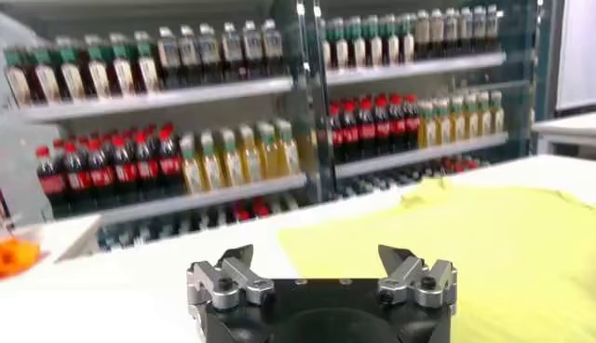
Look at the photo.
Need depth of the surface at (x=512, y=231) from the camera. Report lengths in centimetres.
Around 47.5 centimetres.
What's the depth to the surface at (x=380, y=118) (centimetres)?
124.1 centimetres, roughly.
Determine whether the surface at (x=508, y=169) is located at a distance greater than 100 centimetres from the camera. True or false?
False
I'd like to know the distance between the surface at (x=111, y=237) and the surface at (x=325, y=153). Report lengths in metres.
I get 0.841 metres.
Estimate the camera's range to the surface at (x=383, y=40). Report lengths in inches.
Looks like 47.5 inches.
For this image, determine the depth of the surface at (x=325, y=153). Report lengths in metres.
About 1.089 metres from the camera.
